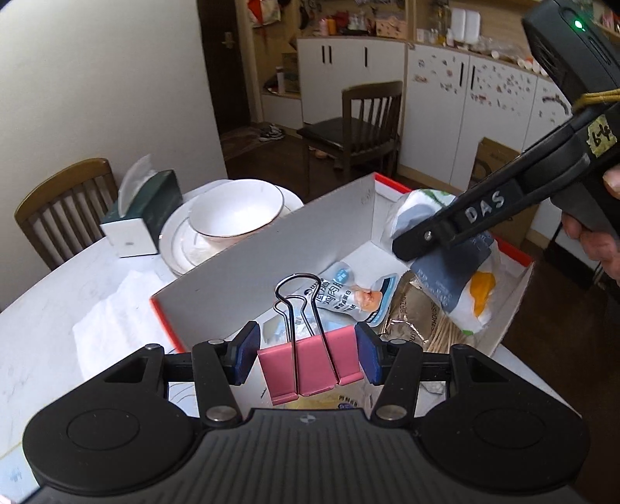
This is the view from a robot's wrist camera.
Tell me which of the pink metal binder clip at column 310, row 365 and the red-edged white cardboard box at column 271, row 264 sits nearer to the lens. pink metal binder clip
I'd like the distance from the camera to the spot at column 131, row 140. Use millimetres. 896
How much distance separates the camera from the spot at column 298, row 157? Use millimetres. 2284
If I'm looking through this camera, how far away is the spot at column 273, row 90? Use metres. 2.478
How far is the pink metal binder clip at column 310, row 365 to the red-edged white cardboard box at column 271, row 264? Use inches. 6.6
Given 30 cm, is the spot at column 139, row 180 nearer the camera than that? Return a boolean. false
